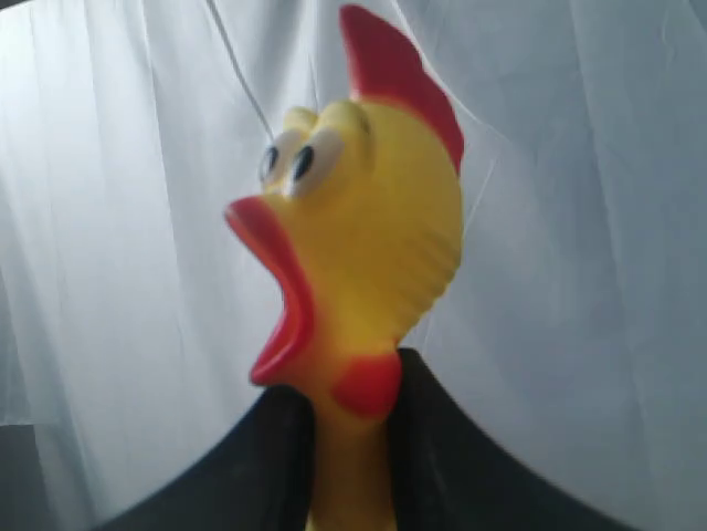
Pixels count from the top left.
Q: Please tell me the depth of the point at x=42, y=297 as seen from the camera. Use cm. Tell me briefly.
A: Somewhere near 90.6cm.
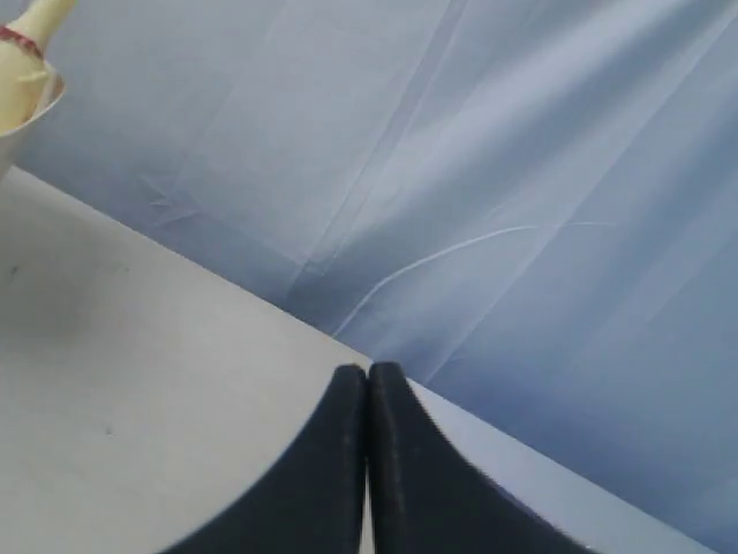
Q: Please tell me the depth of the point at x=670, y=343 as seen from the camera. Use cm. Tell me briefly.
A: Somewhere near 98.7cm.
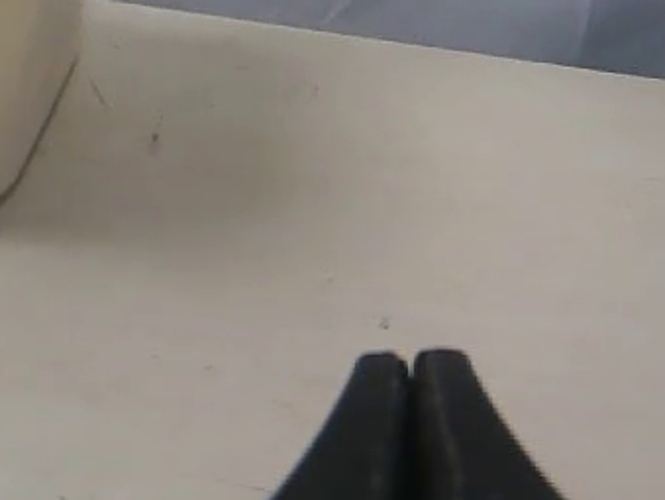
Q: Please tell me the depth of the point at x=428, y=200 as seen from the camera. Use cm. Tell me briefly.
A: Somewhere near 52.4cm.
